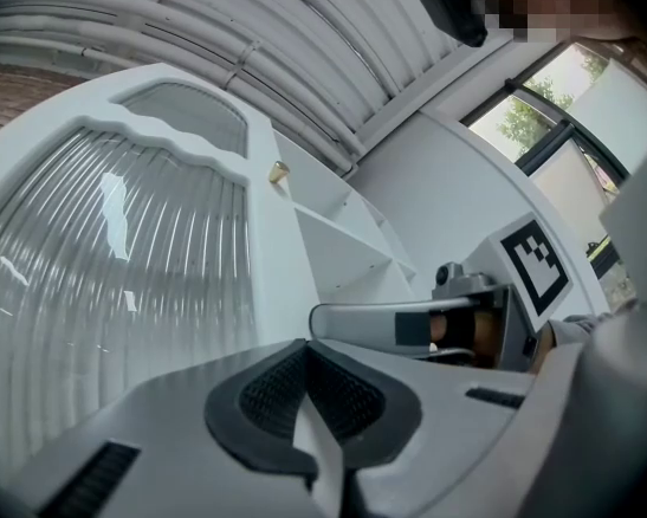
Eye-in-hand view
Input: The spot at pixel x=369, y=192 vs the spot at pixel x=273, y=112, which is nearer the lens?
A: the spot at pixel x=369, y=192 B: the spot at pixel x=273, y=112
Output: B
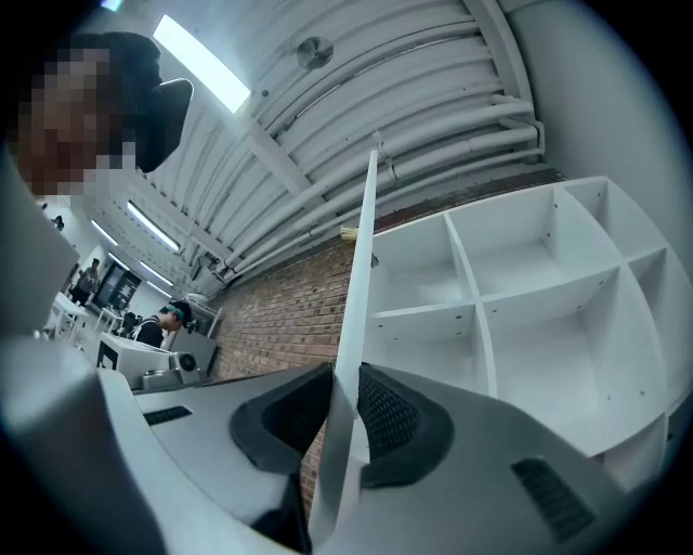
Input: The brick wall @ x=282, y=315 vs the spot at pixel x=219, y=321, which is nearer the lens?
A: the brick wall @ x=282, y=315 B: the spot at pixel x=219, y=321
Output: A
